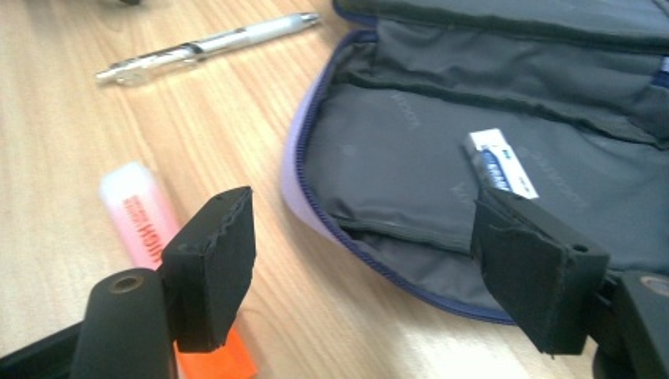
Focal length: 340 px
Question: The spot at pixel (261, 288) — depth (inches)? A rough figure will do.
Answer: It's about 6 in away.

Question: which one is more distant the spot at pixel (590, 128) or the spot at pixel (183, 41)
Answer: the spot at pixel (183, 41)

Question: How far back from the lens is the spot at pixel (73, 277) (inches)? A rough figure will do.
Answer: Roughly 6 in from the viewpoint.

